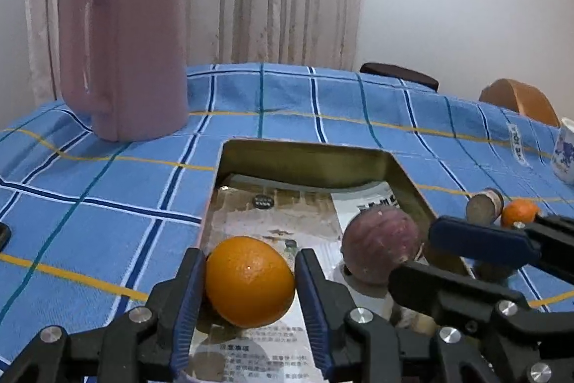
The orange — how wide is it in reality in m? Close to 0.038 m.
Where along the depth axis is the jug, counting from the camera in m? Maybe 0.305 m.
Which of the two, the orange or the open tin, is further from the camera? It would be the open tin.
